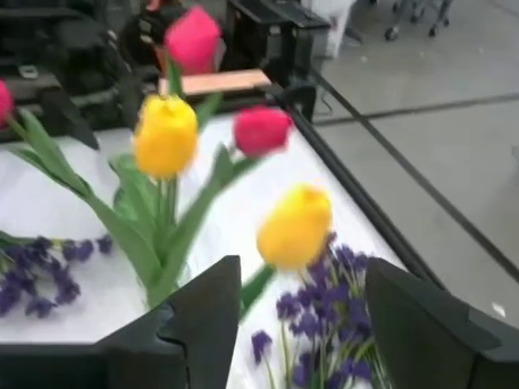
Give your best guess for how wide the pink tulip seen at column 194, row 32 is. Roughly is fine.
5 cm
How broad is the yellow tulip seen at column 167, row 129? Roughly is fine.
3 cm
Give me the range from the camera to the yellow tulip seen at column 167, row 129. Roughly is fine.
19 cm
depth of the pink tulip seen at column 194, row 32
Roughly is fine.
29 cm
